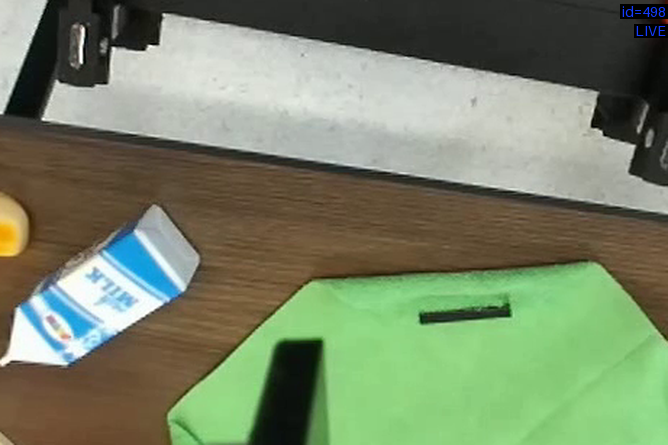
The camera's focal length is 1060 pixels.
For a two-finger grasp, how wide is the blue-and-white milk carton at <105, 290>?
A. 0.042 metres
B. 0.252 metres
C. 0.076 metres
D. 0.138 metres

A.

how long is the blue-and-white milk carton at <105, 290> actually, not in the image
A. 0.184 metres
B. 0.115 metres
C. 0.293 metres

B.

